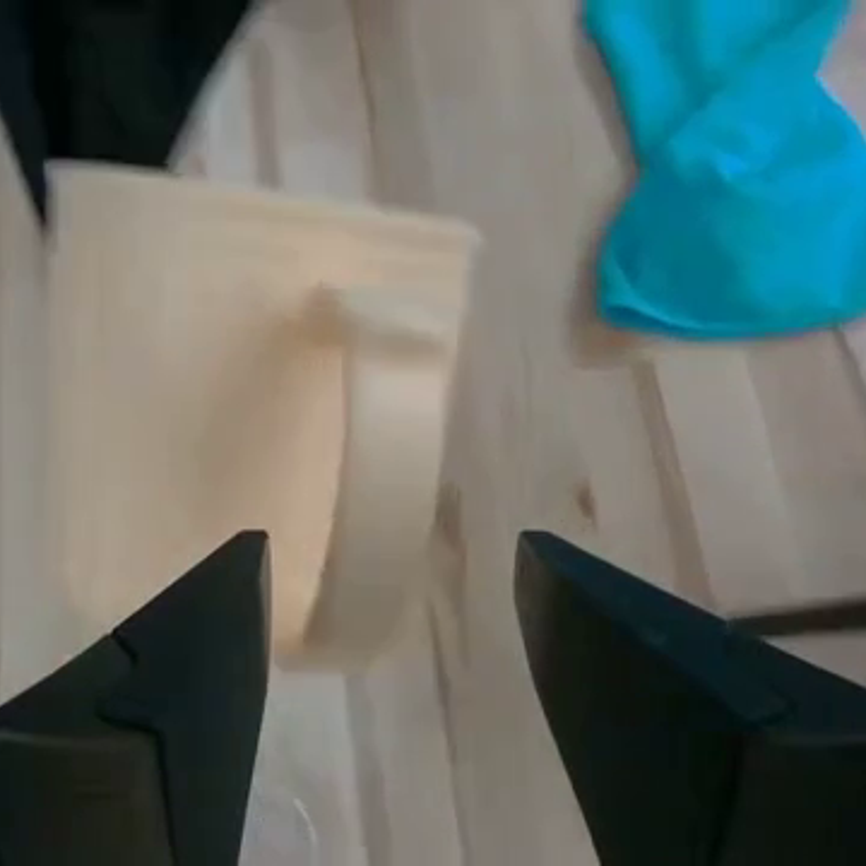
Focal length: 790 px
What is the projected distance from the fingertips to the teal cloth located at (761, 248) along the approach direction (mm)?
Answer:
about 294 mm
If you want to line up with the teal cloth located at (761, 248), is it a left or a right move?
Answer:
right
